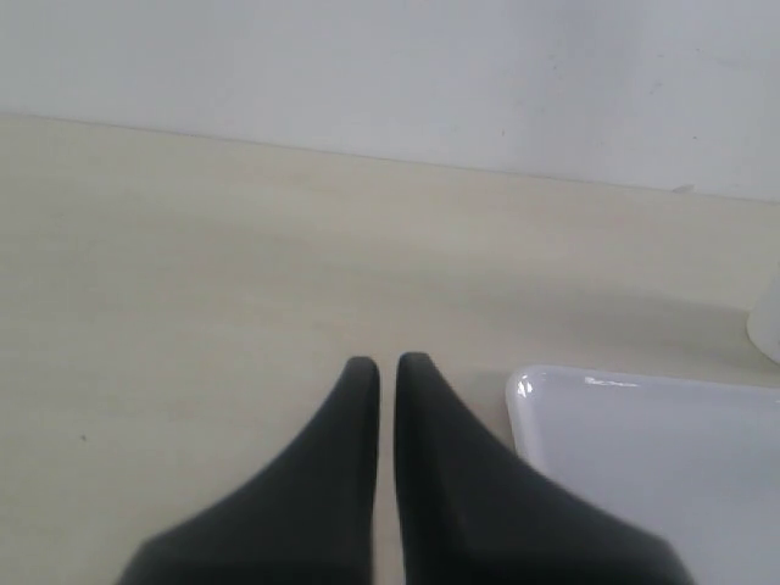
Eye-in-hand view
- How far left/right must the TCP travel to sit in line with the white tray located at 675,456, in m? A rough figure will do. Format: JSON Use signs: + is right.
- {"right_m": 0.17}
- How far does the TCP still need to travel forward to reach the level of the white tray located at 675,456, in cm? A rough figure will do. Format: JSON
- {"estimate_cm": 19}
